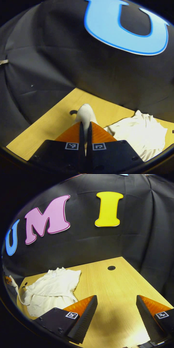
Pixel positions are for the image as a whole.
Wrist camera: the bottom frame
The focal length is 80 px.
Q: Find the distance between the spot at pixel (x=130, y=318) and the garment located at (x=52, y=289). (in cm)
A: About 42.7 cm, straight-line.
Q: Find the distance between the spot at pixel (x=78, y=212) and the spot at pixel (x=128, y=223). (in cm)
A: About 36.2 cm, straight-line.
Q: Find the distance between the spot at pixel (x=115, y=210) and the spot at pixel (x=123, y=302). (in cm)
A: About 59.3 cm, straight-line.
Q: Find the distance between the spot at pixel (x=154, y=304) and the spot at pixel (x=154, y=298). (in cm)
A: About 24.6 cm, straight-line.
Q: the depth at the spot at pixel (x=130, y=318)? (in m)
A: Looks like 0.174 m.
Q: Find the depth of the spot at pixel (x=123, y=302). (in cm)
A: 25.3 cm.
